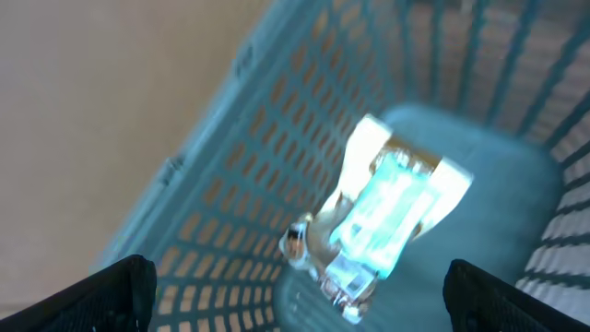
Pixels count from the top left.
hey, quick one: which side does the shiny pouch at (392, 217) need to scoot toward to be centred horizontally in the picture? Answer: Left.
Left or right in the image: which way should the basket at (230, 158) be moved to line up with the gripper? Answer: Right.
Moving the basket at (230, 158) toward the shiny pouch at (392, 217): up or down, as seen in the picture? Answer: Down.
